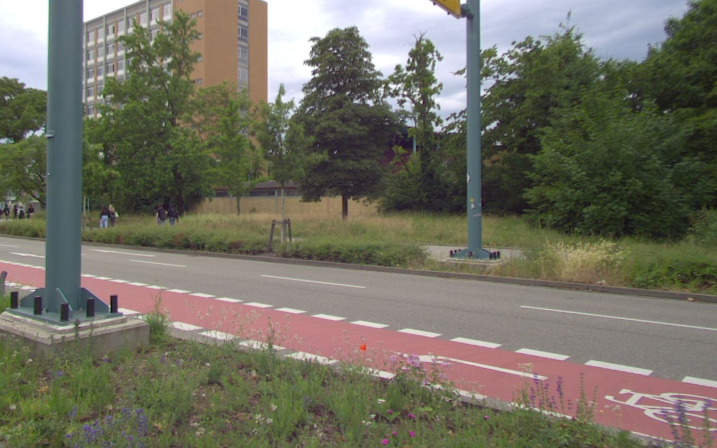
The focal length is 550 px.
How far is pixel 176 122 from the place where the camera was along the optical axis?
3979 centimetres

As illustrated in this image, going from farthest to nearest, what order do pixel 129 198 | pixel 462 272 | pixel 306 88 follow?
pixel 129 198
pixel 306 88
pixel 462 272

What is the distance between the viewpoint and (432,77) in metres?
34.5

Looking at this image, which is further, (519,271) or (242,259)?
(242,259)

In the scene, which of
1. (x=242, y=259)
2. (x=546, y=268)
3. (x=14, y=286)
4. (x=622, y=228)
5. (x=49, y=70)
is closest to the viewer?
(x=49, y=70)

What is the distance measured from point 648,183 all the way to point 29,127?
75.3m

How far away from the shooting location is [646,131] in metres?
21.7

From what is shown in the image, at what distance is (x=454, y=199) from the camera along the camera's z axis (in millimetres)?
32559

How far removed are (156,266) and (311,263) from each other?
465 centimetres

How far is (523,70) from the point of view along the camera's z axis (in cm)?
3141

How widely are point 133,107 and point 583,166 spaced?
27617 mm

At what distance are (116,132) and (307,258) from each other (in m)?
26.6

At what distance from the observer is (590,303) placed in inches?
403

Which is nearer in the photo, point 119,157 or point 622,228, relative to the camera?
point 622,228

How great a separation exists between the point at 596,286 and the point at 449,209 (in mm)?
23515

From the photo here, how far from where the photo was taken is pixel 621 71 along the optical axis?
27.1 m

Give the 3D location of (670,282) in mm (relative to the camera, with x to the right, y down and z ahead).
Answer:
(5801, 1039, 11464)

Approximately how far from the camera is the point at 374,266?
1517 centimetres

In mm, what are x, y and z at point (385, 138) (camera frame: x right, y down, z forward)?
(1416, -4647, 31164)

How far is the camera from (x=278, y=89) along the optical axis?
1796cm

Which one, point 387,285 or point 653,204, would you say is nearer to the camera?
point 387,285

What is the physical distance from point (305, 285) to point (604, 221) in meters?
12.3

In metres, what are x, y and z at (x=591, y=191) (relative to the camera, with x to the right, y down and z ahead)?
(7.88, -1.12, 20.29)
